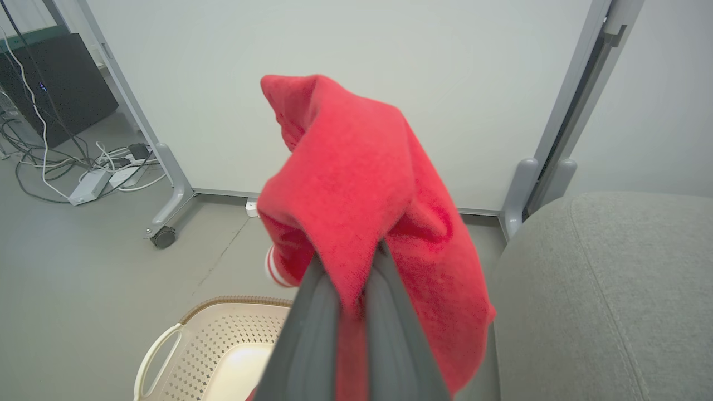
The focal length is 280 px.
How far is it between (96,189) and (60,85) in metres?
0.80

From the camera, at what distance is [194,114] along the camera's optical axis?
66.0 centimetres

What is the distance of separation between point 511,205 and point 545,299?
0.41 meters

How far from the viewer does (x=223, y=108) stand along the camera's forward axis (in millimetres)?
636

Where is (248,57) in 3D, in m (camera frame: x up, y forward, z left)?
(0.289, 0.545, 0.216)

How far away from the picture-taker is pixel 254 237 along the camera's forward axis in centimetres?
77.5

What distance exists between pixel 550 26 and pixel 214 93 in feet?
2.18

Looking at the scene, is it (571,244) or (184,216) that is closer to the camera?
(571,244)

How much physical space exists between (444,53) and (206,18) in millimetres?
455

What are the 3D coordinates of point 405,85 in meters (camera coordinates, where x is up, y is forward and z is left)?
(0.221, 0.528, -0.098)

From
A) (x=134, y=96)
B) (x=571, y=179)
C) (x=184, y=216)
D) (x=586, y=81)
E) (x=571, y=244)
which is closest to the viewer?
(x=571, y=244)

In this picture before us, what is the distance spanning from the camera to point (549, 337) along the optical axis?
10.84 inches

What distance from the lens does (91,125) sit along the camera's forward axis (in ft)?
4.78

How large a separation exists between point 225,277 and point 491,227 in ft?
2.36

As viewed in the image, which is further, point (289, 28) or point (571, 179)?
point (571, 179)

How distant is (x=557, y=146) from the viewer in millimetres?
557

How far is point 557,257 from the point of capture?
30.9 cm

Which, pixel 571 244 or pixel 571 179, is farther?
pixel 571 179

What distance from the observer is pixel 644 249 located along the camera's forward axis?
0.848 feet

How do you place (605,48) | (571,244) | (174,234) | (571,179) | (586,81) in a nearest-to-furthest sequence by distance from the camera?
(571,244)
(605,48)
(586,81)
(571,179)
(174,234)

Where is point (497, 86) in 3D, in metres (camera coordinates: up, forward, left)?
(0.210, 0.497, -0.264)

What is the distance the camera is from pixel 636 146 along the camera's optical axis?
0.52 metres

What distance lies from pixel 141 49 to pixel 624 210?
2.942 ft
